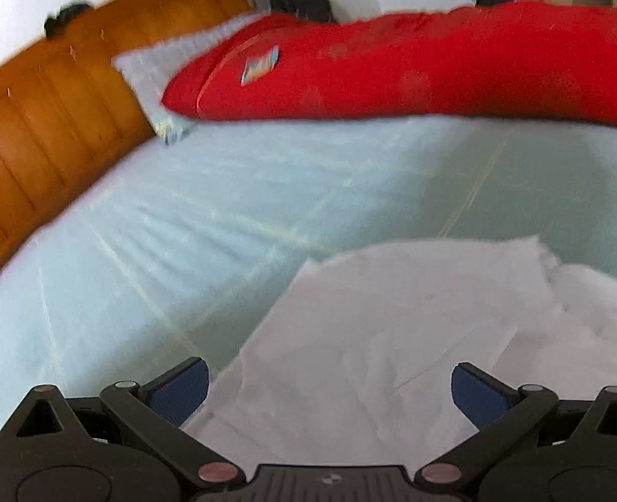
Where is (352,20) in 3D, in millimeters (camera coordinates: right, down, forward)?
(242, -1396, 1971)

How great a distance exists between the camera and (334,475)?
5.4cm

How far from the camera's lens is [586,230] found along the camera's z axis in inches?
10.17

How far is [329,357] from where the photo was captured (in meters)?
0.260

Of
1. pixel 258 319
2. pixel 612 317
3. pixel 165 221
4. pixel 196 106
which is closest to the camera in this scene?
pixel 612 317

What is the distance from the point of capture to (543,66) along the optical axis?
0.363m

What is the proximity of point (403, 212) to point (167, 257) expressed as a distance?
30.7 centimetres

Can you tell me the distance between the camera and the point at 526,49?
0.381 meters

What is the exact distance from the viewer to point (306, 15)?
1.510 meters

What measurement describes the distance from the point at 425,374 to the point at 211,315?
0.701 feet

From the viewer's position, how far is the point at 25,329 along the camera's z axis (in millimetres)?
522

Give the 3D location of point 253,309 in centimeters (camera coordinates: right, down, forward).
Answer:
(-5.0, 5.3, 33.8)

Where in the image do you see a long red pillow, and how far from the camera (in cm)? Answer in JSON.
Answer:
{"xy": [471, 63], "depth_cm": 42.8}

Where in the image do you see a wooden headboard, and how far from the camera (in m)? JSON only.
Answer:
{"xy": [39, 104], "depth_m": 0.901}

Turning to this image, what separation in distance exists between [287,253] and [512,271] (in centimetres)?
21.9

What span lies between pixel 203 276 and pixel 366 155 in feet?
0.856

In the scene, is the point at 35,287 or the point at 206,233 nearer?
the point at 206,233

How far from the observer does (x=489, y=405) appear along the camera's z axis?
3.70 inches

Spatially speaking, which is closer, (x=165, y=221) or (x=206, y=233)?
(x=206, y=233)
